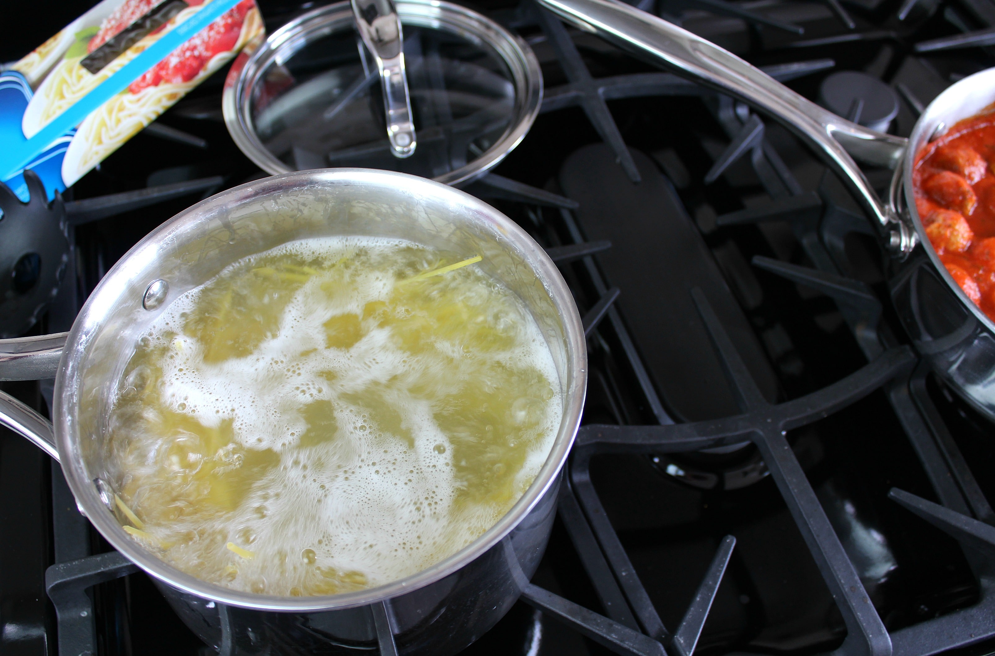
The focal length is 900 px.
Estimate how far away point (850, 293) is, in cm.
46.2
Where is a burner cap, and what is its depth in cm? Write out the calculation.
Pixel: (862, 91)
Endpoints: (822, 84), (897, 112)
Span in pixels = sqrt((897 - 822)^2 + (112 - 84)^2) = 80 px
Actual span ≈ 5.0 cm
Depth = focal length * actual span / span in pixels = 900 * 5.0 / 80 = 56.2 cm
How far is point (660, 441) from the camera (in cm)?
41.1
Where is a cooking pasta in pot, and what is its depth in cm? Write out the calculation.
Pixel: (329, 416)
Endpoints: (114, 475), (548, 360)
Span in pixels = sqrt((548 - 114)^2 + (475 - 360)^2) = 449 px
Actual span ≈ 19.9 cm
Depth = focal length * actual span / span in pixels = 900 * 19.9 / 449 = 39.9 cm
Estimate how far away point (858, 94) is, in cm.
55.4
